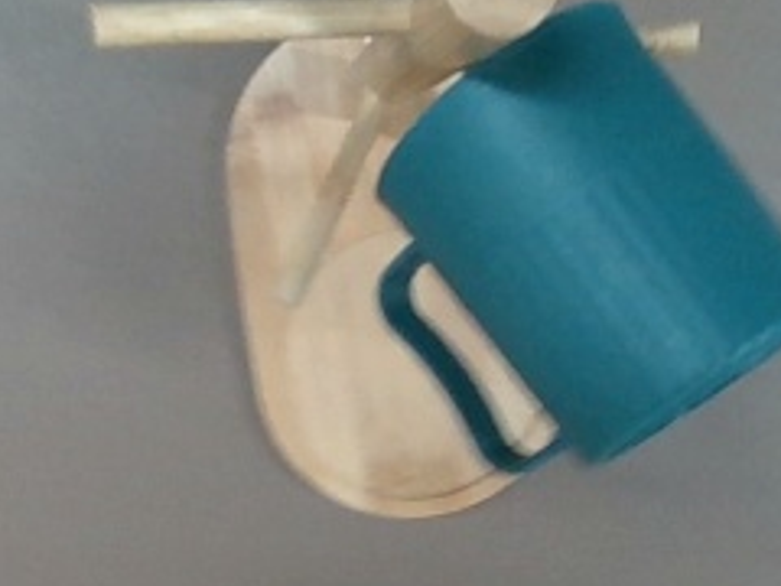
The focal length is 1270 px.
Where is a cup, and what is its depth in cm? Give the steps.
Pixel: (613, 252)
Edge pixels: (453, 90), (683, 413)
Size in the image = √((683 - 453)² + (413 - 90)²) = 397 px
Real size ≈ 9.6 cm
Distance = focal length · real size / size in the image = 1270 · 9.6 / 397 = 30.7 cm
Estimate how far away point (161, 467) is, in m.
0.57
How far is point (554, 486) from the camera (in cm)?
57.4
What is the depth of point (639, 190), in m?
0.30
